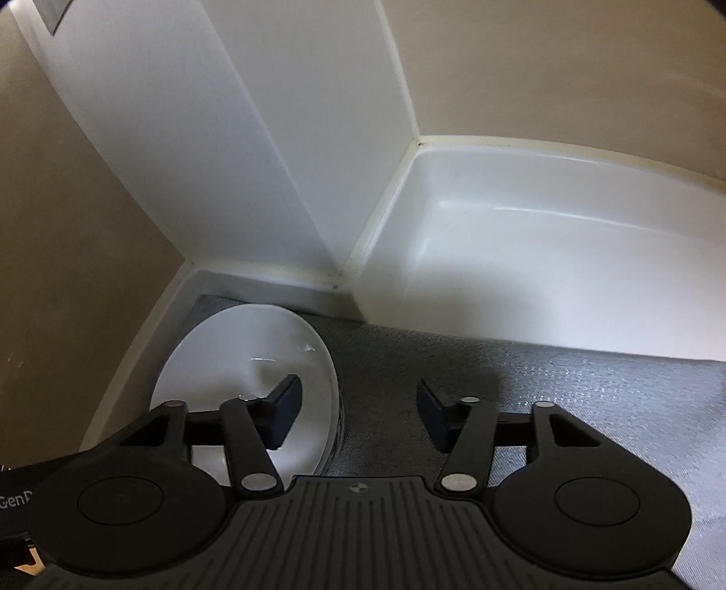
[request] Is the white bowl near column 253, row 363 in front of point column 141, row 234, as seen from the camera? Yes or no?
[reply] Yes
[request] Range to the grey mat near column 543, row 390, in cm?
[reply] 16.2
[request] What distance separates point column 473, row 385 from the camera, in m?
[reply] 0.178
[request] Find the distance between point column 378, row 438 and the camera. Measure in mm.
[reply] 178
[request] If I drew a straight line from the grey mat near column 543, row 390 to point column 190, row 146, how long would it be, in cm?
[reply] 24.6
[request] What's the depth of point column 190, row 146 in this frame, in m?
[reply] 0.166
